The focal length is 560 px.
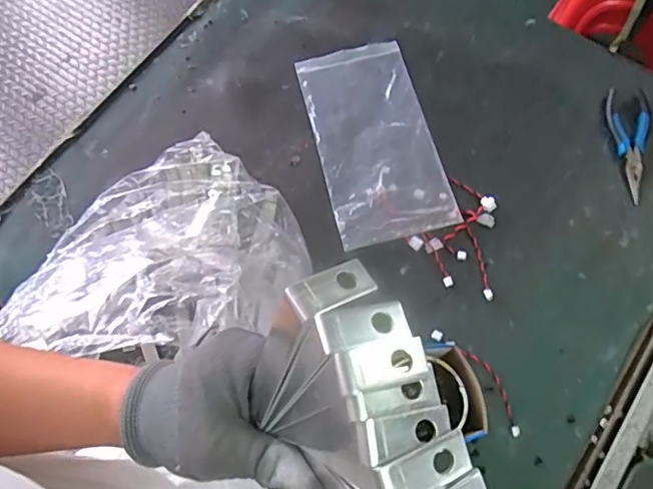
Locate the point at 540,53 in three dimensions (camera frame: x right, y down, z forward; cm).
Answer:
(30.4, -27.2, 80.1)

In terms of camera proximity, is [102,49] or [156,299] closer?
[156,299]

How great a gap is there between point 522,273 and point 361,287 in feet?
1.725

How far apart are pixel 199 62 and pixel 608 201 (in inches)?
23.21

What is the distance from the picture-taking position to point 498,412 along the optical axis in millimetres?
626

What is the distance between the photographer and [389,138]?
75.7 centimetres

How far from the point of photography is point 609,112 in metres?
0.749

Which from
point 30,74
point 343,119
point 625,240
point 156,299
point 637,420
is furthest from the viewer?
point 30,74

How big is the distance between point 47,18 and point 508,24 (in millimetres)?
1494

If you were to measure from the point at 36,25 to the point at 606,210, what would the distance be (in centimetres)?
172.4

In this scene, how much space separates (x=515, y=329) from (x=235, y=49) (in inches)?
21.58

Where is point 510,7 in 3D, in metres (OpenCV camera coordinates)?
(0.269, -0.347, 0.823)

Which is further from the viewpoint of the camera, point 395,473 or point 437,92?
point 437,92

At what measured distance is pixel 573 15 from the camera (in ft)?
4.281

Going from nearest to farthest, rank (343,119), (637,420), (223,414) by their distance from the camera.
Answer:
(223,414)
(637,420)
(343,119)

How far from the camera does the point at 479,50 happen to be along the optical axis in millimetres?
811

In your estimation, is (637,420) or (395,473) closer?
(395,473)

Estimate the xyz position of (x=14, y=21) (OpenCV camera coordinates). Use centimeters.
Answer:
(-96.0, -68.6, 173.1)

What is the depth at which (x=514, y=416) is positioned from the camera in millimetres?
624

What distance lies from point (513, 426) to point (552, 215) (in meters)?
0.265

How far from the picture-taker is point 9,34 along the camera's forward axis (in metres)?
1.729

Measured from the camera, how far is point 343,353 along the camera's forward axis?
0.194 metres

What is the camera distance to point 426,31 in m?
0.817
